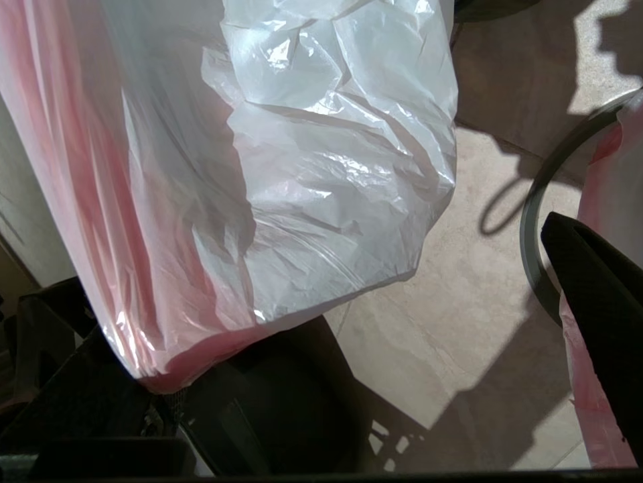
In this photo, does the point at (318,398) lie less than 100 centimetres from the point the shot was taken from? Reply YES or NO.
YES.
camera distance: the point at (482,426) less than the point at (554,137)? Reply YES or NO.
NO.
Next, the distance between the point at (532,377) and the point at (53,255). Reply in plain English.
In the real scene, the point at (532,377) and the point at (53,255) are separated by 111.6 centimetres, point to point.
